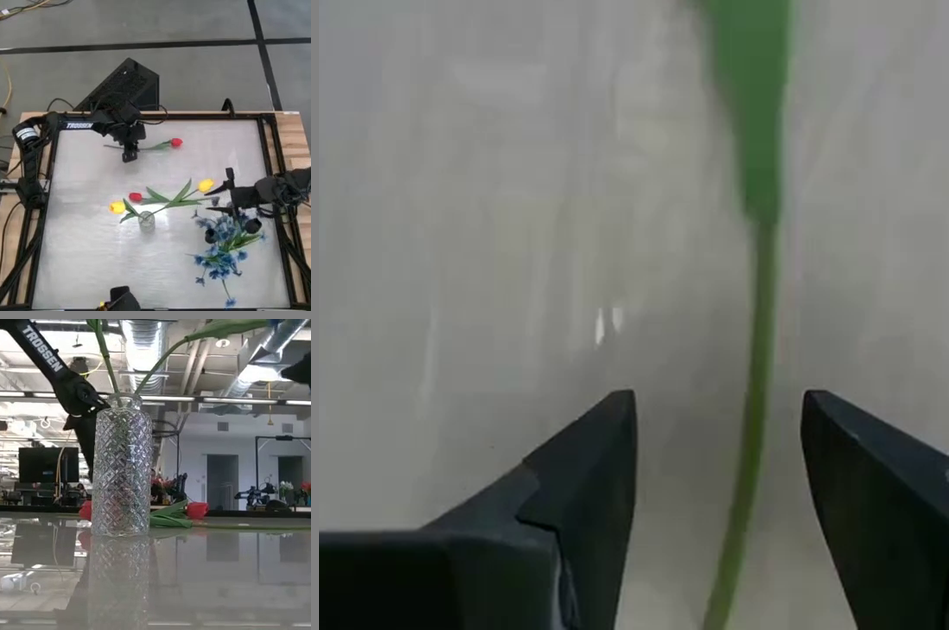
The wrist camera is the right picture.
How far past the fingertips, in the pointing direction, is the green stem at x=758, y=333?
0.7 in forward.

